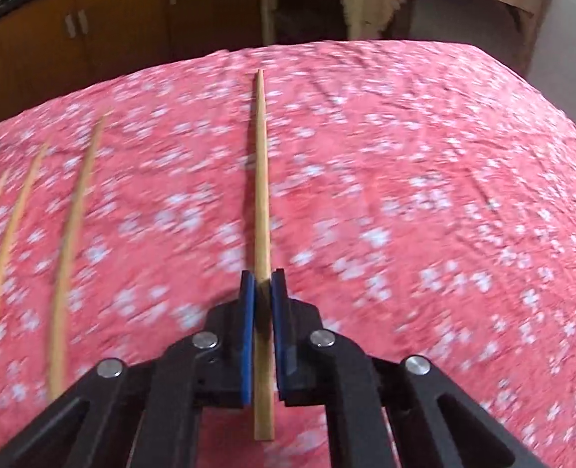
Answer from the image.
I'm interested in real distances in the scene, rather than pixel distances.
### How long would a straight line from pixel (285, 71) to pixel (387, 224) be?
The 3D distance between pixel (285, 71) and pixel (387, 224) comes to 0.173 metres.

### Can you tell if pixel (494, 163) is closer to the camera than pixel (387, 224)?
no

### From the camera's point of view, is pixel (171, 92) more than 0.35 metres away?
no

